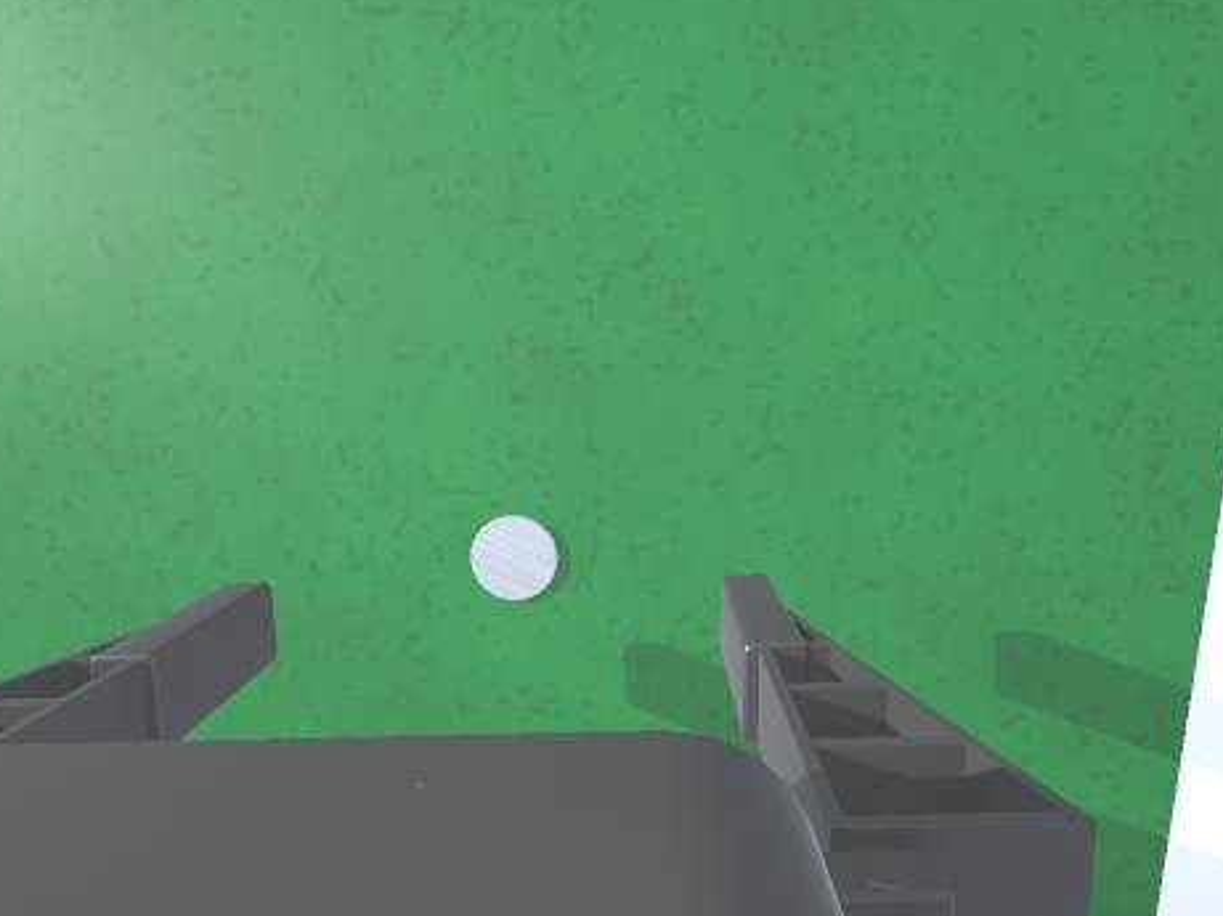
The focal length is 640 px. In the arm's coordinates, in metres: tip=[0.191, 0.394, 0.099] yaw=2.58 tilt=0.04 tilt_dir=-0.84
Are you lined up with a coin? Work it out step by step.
Coin: pixel (513, 556)
Where the gripper would land: (536, 559)
Offset right in the picture ~ -0.007 m
Offset up in the picture ~ 0.002 m
Picture right, in the arm's axes = (cos(yaw), sin(yaw)) = (cos(2.58), sin(2.58)) = (-0.846, 0.533)
Picture up, in the arm's axes = (-sin(yaw), cos(yaw)) = (-0.533, -0.846)
Move = offset right * picture right + offset up * picture up = -0.007 * (-0.846, 0.533) + 0.002 * (-0.533, -0.846) = (0.005, -0.005) m
New position = tip + move = (0.191, 0.394) + (0.005, -0.005) = (0.196, 0.389) m
Length of the move = sqrt(0.005**2 + (-0.005)**2) = 0.007 m
Lined up (within 0.02 m)? 0.007 < 0.02, so yes
